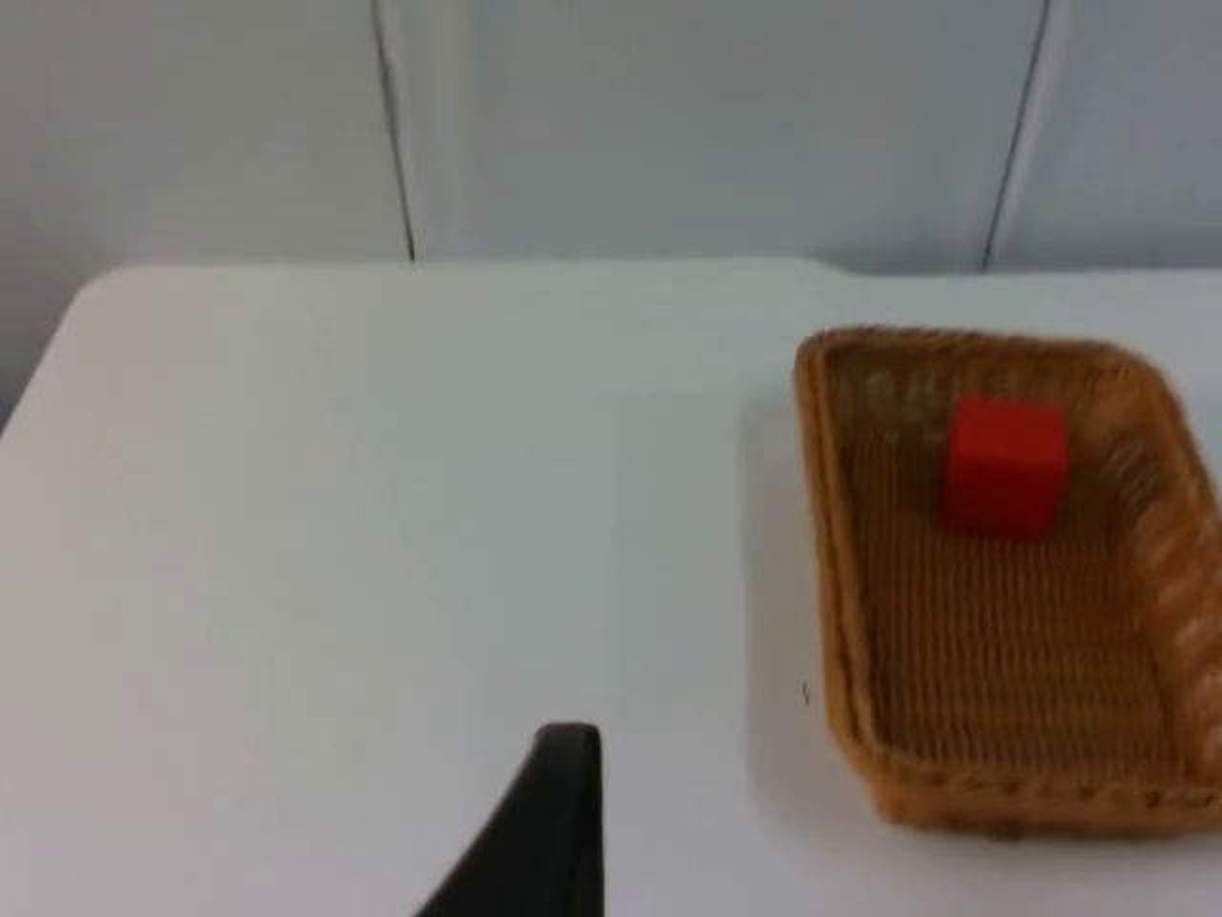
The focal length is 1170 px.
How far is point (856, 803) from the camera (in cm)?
49.2
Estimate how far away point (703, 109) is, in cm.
75.3
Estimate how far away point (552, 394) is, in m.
0.705
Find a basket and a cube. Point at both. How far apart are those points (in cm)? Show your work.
Basket: pixel (993, 652), depth ≈ 53.7 cm
Cube: pixel (1007, 465), depth ≈ 55.9 cm
Difference in the image plane ≈ 8.7 cm
Depth difference = 55.9 - 53.7 = 2.2 cm
Distance = √(difference in the image plane² + depth difference²) = √(8.7² + 2.2²) = 9.0 cm
